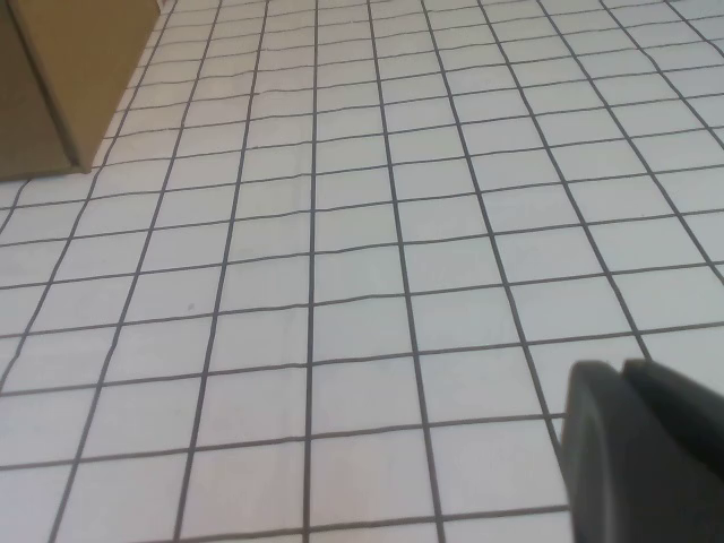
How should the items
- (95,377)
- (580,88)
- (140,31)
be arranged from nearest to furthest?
(95,377) → (580,88) → (140,31)

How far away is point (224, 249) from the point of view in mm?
379

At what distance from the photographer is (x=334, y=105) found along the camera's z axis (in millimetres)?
489

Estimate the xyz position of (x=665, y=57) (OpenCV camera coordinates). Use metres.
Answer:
(0.220, -0.156, 0.484)

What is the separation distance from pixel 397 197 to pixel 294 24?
0.948 feet

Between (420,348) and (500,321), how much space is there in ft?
0.131

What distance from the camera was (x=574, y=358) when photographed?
0.962 ft

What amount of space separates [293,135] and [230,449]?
0.822ft

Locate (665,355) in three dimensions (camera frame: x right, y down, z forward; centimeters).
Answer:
(13.1, 3.2, 28.9)

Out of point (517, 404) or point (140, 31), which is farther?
point (140, 31)

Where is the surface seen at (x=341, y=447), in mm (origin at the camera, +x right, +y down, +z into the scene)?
(-5, 67, 273)

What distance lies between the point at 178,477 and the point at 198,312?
0.095 meters

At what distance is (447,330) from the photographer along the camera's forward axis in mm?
314

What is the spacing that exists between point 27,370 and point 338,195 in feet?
0.624

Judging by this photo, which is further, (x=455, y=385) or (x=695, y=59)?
(x=695, y=59)

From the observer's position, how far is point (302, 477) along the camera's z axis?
0.870 feet

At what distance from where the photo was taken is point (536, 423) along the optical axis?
0.890 feet

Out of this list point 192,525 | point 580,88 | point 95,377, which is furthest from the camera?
point 580,88

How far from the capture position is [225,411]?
294 millimetres

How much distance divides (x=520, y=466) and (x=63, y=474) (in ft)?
0.597

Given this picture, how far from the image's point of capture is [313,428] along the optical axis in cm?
28.2

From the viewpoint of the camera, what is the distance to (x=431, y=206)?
15.20 inches

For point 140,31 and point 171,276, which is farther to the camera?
point 140,31
